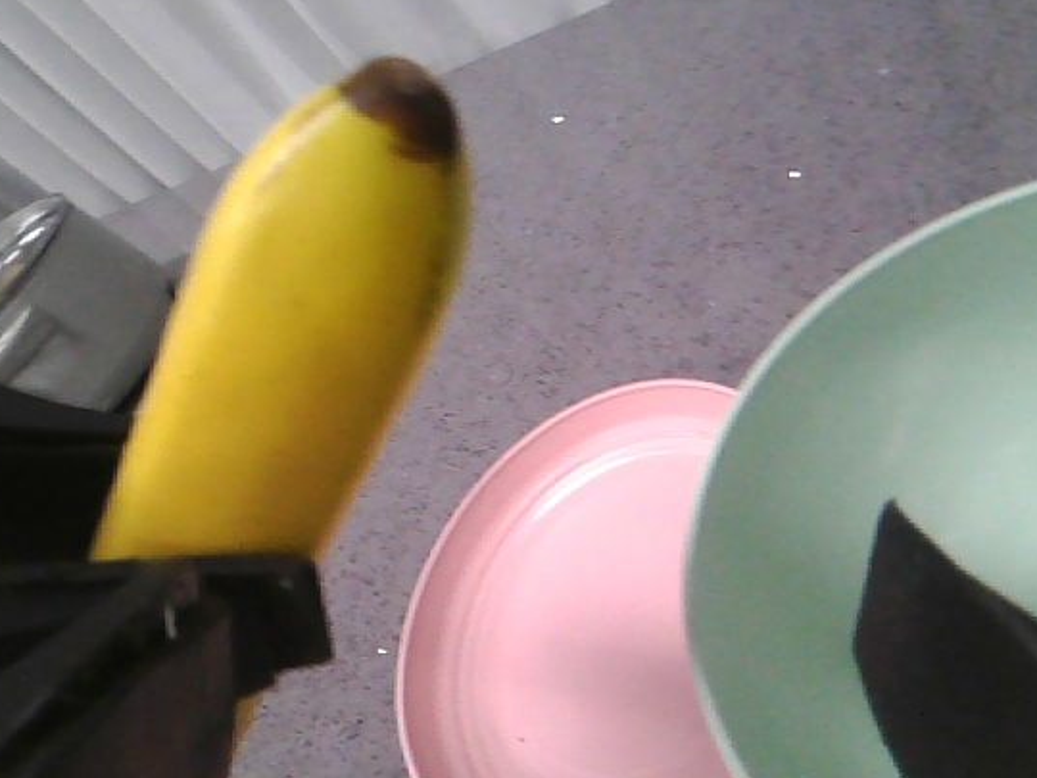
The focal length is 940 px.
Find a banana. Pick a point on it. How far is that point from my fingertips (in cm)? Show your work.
Where the fingertips would meet: pixel (542, 617), depth: about 11.7 cm
Banana: pixel (321, 275), depth: about 12.8 cm
Ahead = object depth - fingertip depth = 12.8 - 11.7 = 1.1 cm
Right of the fingertips: about -3.0 cm
Down from the fingertips: about -4.3 cm
Distance = sqrt(ahead^2 + right^2 + down^2) = sqrt(1.1^2 + (-3.0)^2 + (-4.3)^2) = 5.4 cm
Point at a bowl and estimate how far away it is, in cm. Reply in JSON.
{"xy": [957, 381], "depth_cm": 29.1}
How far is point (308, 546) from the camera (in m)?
0.156
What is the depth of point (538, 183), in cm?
65.3
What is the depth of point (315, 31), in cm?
90.3
